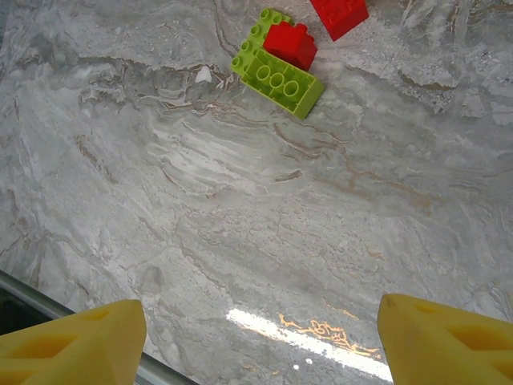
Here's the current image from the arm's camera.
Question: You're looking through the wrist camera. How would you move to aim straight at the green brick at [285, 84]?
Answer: You'd go 2.2 centimeters to the right and 4.4 centimeters up.

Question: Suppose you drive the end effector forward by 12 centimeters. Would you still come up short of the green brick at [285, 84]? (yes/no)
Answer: Yes.

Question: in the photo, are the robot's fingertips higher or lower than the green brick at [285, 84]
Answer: In the photo, the robot's fingertips appear lower than the green brick at [285, 84].

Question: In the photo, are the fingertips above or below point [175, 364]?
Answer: The fingertips appear above point [175, 364] in the photo.

